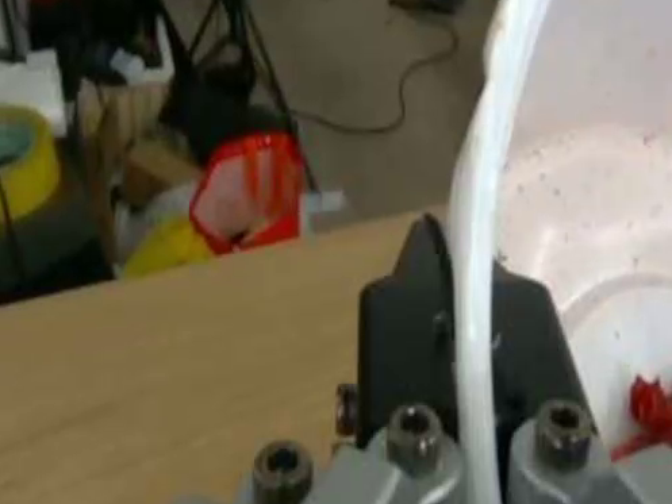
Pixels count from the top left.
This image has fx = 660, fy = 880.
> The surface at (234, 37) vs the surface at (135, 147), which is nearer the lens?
The surface at (135, 147).
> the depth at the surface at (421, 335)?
About 119 mm.
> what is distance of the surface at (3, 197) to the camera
About 789 mm.
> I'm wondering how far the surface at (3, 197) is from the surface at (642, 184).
About 761 mm.
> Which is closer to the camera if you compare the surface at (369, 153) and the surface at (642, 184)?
The surface at (642, 184).
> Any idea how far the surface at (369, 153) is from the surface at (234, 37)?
About 526 mm.
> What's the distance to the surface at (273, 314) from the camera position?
About 600 mm.
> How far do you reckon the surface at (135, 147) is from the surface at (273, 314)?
About 1308 mm.
